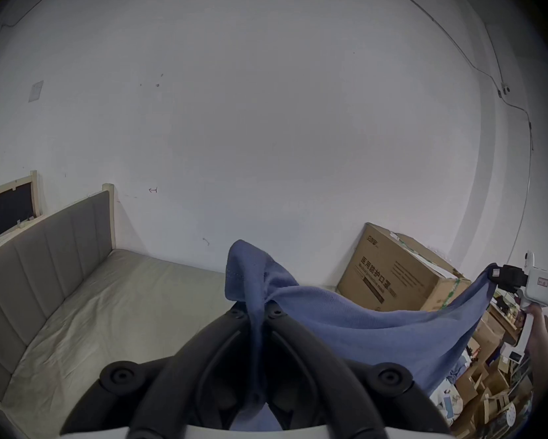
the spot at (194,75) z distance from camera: 678 mm.
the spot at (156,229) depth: 906 mm.
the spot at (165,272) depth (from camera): 859 mm.
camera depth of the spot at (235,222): 970 mm.
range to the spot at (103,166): 726 mm.
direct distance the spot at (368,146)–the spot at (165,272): 1317 mm.
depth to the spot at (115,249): 839 mm.
